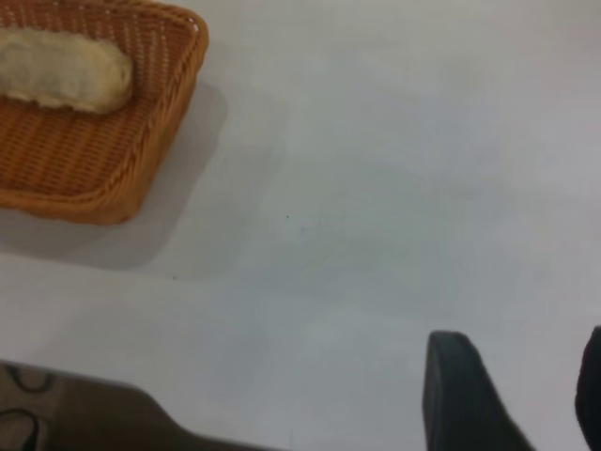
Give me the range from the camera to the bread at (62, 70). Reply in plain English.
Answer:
The camera is 48.3 cm from the bread at (62, 70).
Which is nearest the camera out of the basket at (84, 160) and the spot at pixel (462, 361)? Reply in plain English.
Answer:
The spot at pixel (462, 361).
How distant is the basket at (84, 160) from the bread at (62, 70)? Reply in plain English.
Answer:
My estimate is 7.6 cm.
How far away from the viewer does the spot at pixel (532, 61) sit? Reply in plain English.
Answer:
Estimated at 55.2 cm.
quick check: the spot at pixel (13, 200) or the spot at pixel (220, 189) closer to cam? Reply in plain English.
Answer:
That would be the spot at pixel (13, 200).
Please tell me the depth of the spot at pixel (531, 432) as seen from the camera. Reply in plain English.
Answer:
Approximately 39.3 cm.
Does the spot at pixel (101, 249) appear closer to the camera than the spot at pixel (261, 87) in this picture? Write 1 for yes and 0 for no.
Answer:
1
